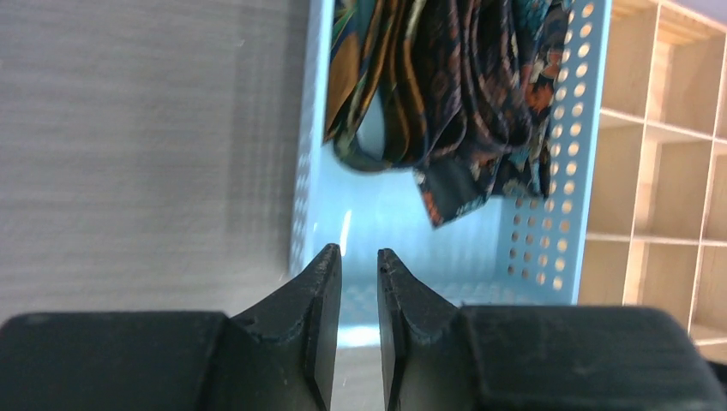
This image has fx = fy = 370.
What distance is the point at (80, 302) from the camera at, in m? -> Approximately 0.228 m.
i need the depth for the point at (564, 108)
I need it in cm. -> Maybe 28.2 cm.
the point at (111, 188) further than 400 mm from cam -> No
